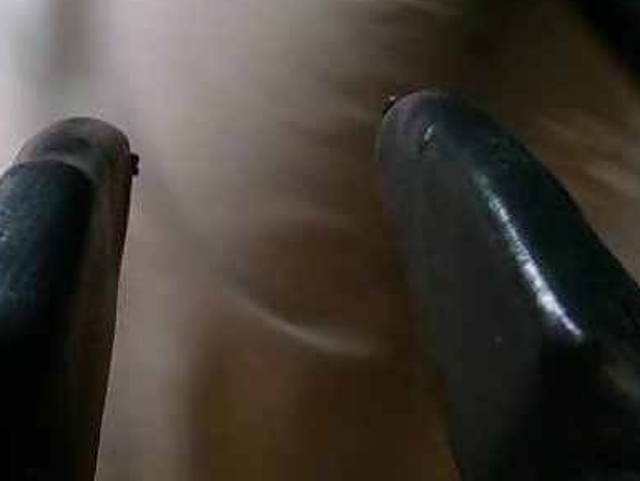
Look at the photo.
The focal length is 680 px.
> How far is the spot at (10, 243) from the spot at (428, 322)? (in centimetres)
Somewhere around 4.7 cm.
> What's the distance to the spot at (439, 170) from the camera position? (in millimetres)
Looks like 76 mm.
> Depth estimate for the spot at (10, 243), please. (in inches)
2.3 in or so.
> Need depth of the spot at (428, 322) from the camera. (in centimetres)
It's 8.0 cm away.
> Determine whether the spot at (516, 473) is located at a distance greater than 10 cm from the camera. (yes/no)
no
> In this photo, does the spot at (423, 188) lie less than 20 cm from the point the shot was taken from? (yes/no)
yes
